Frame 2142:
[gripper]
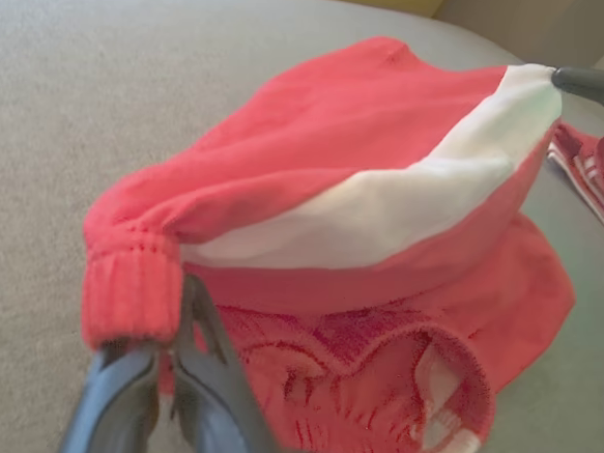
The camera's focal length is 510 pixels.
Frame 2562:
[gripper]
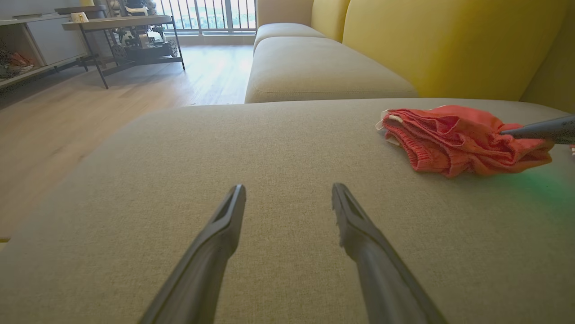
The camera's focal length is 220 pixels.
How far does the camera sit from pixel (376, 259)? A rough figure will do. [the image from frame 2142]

5 inches

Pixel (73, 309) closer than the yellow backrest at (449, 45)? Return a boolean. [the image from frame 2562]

true

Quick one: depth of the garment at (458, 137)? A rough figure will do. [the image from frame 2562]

9 inches

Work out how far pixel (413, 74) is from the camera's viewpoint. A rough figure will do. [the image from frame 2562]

31 inches

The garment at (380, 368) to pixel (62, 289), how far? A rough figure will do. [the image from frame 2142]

5 inches

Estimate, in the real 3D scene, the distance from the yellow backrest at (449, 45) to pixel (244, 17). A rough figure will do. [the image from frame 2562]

148 inches

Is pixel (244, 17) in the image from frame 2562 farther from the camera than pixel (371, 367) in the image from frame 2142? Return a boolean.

true

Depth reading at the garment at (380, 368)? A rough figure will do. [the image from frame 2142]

8 inches

